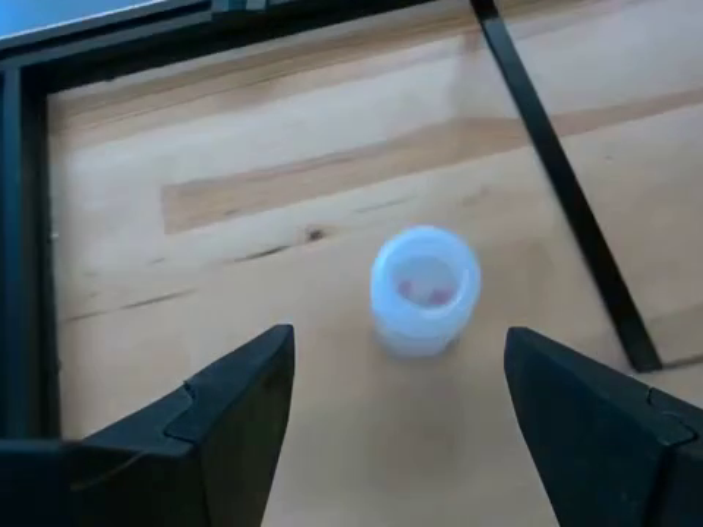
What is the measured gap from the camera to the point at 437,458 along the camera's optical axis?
0.584 ft

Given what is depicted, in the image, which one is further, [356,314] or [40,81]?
[40,81]

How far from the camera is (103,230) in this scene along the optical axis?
220 millimetres

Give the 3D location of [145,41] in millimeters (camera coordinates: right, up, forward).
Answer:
(-104, 112, 242)

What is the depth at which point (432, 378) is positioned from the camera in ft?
0.62

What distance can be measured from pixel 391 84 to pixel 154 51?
0.12 metres

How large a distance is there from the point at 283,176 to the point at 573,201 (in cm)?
13.1

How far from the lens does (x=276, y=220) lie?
215mm

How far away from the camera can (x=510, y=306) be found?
0.19 m

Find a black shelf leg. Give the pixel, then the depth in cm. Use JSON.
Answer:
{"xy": [568, 191], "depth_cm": 20.9}

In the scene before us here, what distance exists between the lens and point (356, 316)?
0.650 ft

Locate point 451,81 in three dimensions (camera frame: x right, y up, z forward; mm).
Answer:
(49, 90, 232)

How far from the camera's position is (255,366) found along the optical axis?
8.1 centimetres

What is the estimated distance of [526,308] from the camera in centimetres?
19.4

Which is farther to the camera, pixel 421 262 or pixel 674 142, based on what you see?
pixel 674 142

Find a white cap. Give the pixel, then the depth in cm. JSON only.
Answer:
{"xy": [423, 287], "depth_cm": 16.2}

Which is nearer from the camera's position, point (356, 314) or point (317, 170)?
point (356, 314)

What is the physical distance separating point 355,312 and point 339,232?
37mm

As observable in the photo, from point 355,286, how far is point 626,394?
13.8cm
